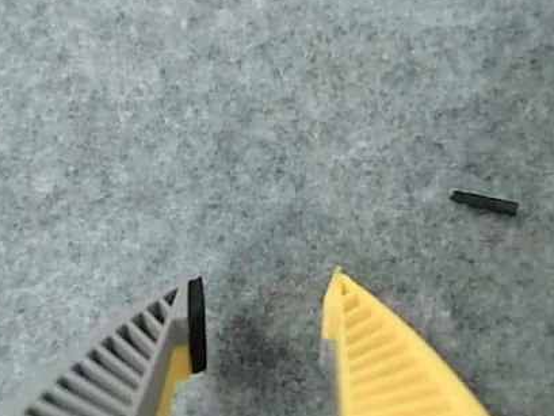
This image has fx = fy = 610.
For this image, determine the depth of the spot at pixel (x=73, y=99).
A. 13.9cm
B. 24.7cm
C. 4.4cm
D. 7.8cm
A.
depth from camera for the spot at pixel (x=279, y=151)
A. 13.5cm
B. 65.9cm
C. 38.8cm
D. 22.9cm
A.
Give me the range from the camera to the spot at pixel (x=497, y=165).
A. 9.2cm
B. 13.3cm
B.
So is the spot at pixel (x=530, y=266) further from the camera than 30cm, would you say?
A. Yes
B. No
B.
